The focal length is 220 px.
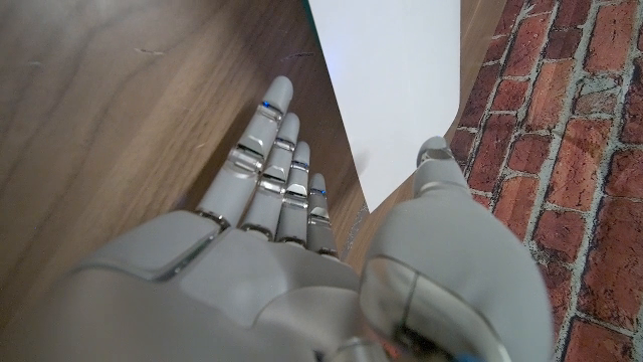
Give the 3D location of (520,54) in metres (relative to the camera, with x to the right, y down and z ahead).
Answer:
(0.488, -0.310, 0.558)

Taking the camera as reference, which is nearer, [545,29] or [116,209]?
[116,209]

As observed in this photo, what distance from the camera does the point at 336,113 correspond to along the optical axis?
0.799ft

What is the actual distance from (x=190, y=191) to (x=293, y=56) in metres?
0.130

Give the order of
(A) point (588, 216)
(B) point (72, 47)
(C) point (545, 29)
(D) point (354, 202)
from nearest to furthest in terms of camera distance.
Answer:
(B) point (72, 47) → (D) point (354, 202) → (A) point (588, 216) → (C) point (545, 29)

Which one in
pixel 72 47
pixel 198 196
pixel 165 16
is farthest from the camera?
pixel 198 196

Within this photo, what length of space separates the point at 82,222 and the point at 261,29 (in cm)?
15.8

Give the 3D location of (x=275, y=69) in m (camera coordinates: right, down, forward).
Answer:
(-0.040, -0.089, 0.181)

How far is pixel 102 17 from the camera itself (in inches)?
4.31

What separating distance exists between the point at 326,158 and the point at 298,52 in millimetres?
98

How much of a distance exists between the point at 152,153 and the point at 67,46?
0.054 metres

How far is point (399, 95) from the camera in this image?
0.615 feet

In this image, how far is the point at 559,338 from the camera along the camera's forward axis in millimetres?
361

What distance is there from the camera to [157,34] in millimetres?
125

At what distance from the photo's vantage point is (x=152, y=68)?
0.416ft

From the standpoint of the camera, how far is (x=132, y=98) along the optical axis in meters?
0.124

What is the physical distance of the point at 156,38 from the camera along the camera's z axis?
0.125 m

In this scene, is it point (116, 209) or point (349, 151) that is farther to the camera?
point (349, 151)

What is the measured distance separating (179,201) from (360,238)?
10.03 inches

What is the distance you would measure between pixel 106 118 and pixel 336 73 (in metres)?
0.128

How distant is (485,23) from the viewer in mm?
551

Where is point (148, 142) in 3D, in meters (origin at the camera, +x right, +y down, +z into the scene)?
(-0.106, -0.026, 0.133)

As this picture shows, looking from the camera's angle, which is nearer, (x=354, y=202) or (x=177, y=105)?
(x=177, y=105)
